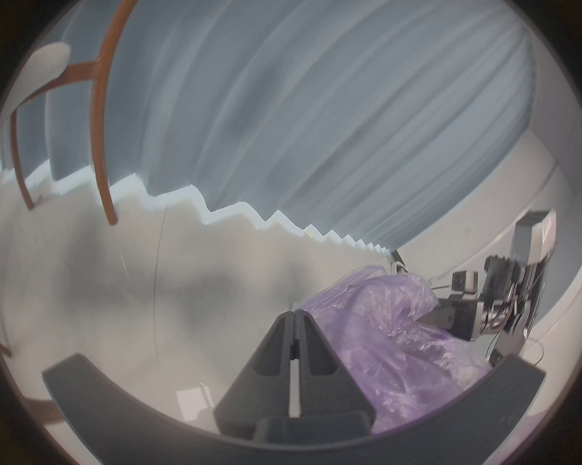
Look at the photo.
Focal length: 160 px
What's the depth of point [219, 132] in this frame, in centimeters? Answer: 37.8 centimeters.
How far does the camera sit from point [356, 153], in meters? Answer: 0.532 meters.
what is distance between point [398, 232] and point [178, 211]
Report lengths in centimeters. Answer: 162.6 centimeters.
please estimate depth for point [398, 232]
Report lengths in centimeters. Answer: 129.9 centimeters.
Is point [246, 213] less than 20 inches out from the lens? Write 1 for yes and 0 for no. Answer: 0
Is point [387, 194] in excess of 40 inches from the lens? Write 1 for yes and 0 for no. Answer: 0
